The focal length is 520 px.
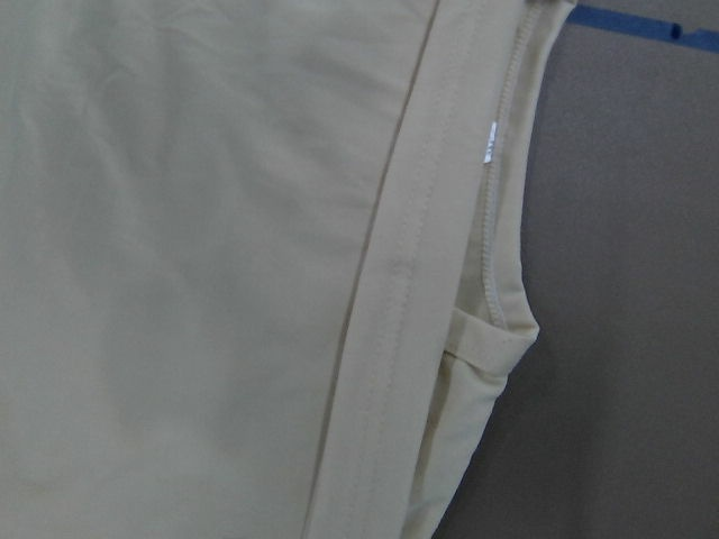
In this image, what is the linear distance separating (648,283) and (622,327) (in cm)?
2.2

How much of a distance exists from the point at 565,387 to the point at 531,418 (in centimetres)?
1.8

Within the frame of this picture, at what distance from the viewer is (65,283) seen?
0.717 feet

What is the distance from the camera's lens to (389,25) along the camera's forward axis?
22.9cm

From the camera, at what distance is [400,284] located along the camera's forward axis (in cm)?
21.4

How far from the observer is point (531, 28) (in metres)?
0.230

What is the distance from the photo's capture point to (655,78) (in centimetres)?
22.7

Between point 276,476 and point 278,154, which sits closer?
point 276,476

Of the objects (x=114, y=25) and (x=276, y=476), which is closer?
(x=276, y=476)

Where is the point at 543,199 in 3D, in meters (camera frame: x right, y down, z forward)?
(0.078, -0.029, 0.222)

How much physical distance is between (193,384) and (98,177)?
0.099m

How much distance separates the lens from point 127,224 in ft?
0.729

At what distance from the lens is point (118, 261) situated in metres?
0.220

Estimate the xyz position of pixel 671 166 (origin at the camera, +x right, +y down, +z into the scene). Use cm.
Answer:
(13.3, -4.3, 22.2)

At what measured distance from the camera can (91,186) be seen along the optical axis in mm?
225

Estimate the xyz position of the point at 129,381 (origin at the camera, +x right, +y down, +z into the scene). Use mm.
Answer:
(-94, 46, 212)

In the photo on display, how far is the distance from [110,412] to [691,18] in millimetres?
302

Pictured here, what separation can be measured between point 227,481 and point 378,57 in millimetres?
188

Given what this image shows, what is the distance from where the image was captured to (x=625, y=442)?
206 mm

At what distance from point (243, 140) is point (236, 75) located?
3.0cm
